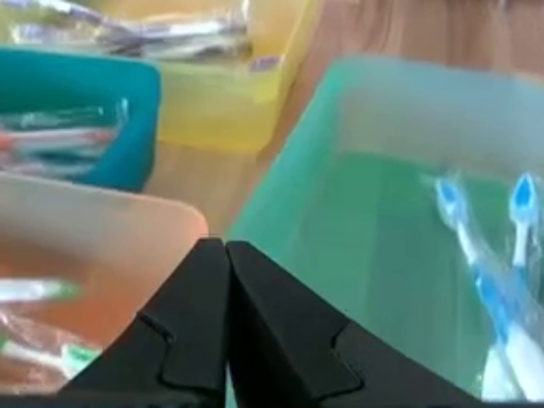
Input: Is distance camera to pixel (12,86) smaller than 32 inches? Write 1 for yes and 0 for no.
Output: 1
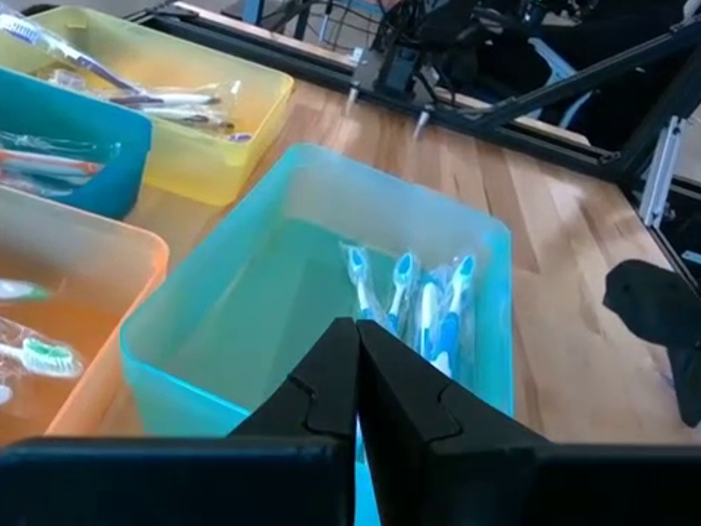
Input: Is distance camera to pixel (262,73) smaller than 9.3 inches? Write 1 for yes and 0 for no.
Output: 0
